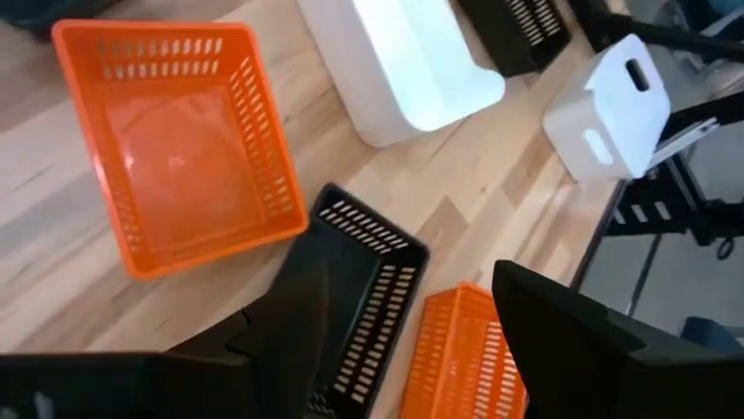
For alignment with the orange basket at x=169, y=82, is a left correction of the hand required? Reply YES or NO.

YES

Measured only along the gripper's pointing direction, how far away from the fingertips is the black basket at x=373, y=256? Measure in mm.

230mm along the approach axis.

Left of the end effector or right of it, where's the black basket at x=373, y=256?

Left.

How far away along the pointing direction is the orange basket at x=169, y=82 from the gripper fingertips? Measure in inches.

Still 8.1in.

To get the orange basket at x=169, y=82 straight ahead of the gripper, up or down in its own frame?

It's up in the gripper's frame.

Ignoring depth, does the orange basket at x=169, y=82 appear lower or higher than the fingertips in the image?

The orange basket at x=169, y=82 is higher in the image.

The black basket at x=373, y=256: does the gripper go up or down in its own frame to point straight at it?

The gripper should go down.

